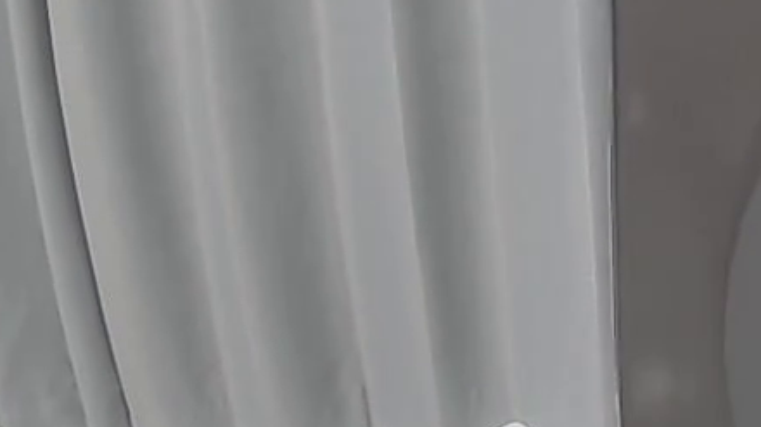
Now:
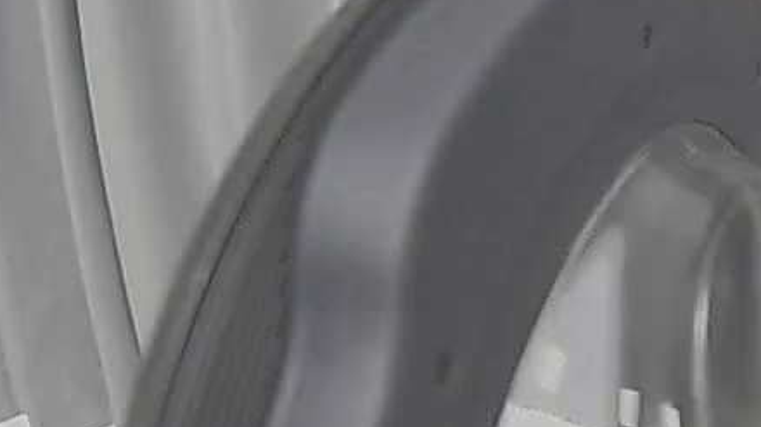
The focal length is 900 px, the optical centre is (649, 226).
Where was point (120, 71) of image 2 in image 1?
[93, 79]
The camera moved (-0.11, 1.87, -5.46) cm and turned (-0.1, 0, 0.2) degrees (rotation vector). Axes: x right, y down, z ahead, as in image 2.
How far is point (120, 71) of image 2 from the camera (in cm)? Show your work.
Same point in image 1: (93, 79)
Lens distortion: too large to triangulate
Depth ≈ 99.0 cm
